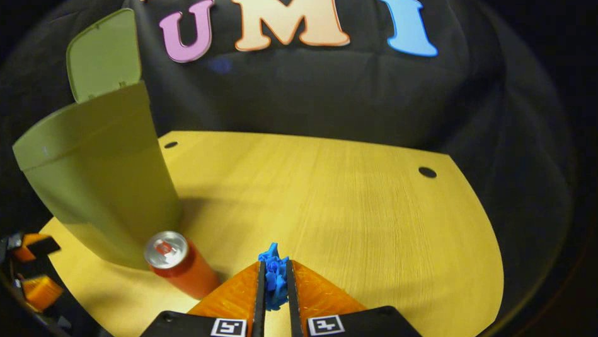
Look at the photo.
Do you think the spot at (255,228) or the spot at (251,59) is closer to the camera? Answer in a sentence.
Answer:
In this photo, of the spot at (255,228) and the spot at (251,59), the one closer to the camera is the spot at (255,228).
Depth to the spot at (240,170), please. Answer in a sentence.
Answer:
The spot at (240,170) is at a depth of 523 mm.
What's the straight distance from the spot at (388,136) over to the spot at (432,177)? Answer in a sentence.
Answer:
The distance from the spot at (388,136) to the spot at (432,177) is 209 mm.
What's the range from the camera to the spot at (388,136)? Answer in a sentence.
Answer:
In this image, the depth of the spot at (388,136) is roughly 634 mm.
